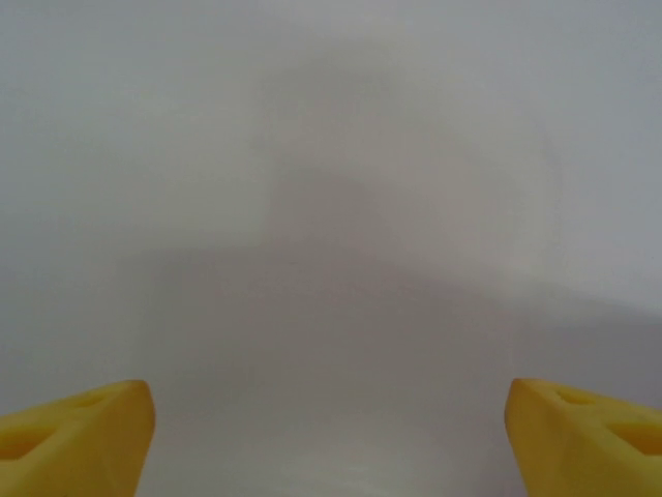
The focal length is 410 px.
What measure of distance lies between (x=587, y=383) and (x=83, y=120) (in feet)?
0.742

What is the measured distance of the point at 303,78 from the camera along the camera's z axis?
181 millimetres

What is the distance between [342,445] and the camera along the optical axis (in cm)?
13.8

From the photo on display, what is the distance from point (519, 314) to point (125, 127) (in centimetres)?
17.5

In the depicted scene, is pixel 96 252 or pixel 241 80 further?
pixel 241 80

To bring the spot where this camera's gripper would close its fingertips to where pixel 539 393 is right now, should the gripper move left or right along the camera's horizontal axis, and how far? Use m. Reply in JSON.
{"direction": "right", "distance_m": 0.041}

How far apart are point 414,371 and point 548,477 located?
0.245 feet

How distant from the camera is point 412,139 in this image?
185 mm

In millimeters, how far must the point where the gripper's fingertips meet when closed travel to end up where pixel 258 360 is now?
53

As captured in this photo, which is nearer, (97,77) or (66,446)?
(66,446)

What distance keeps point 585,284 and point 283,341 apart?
0.461 ft

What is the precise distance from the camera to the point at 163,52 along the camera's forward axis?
0.167m

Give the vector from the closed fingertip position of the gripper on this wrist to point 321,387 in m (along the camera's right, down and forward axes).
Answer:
(-0.004, 0.014, 0.049)

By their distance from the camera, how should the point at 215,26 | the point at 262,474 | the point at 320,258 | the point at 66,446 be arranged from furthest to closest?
the point at 215,26
the point at 320,258
the point at 262,474
the point at 66,446

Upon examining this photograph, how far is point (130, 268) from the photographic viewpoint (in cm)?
13.8

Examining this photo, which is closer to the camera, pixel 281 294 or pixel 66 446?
pixel 66 446

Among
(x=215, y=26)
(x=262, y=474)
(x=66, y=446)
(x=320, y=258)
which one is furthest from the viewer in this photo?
(x=215, y=26)

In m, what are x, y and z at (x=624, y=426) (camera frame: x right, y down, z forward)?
(0.052, 0.031, 0.071)

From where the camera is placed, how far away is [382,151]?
0.587 feet

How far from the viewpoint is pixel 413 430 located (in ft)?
0.475

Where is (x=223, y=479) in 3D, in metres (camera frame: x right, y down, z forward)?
(-0.032, 0.072, 0.126)

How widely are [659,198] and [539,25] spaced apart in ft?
0.385

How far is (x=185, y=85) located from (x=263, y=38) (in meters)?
0.044

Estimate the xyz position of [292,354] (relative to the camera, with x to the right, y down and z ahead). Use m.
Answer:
(-0.012, 0.037, 0.143)

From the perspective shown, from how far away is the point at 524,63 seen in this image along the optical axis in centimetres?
22.0

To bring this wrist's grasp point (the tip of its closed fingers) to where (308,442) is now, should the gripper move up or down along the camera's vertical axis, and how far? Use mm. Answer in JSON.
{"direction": "down", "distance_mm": 30}

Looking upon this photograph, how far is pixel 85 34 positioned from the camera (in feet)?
0.528
